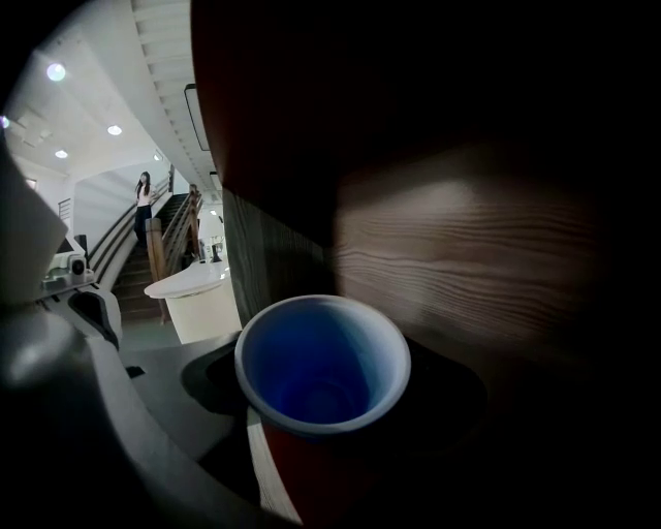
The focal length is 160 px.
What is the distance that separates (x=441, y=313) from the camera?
9.7cm

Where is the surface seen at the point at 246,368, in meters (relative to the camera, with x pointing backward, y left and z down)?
(-0.061, 0.041, 0.053)

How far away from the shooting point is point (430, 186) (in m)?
0.094

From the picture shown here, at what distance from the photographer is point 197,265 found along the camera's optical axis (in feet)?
3.290

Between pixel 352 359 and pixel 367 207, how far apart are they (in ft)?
0.453

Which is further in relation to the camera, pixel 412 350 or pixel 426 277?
pixel 426 277

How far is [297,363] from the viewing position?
0.337ft

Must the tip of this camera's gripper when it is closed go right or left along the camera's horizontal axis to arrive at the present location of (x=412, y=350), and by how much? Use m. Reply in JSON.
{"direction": "right", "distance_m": 0.052}

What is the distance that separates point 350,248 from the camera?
18.6 cm

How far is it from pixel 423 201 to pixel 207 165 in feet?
13.474

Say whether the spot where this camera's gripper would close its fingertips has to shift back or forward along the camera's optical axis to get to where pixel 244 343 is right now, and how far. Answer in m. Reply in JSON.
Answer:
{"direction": "back", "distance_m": 0.042}

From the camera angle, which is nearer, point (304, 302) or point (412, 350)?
point (412, 350)

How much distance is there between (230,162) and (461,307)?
20.6 centimetres

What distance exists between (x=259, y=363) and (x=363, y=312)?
0.071m

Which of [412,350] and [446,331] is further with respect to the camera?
[446,331]

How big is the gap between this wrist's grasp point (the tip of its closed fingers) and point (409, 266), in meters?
0.088

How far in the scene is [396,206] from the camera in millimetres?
123

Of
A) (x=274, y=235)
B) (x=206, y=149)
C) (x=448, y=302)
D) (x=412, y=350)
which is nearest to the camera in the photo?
(x=412, y=350)

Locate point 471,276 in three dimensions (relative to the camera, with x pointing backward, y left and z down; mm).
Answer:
(-78, -89, 10)

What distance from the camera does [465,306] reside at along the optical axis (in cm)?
8.2

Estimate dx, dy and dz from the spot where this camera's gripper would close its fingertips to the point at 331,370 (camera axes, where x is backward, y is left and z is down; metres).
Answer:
(0.000, -0.008, 0.033)

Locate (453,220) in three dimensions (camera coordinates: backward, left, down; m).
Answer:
(-0.084, -0.081, -0.026)

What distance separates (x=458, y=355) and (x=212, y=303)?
0.654 m

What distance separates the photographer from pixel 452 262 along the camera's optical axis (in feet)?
0.289

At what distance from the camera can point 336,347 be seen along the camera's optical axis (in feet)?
0.338

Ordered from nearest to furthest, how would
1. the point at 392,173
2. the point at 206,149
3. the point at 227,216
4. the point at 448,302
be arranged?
1. the point at 448,302
2. the point at 392,173
3. the point at 227,216
4. the point at 206,149

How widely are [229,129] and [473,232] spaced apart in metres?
0.158
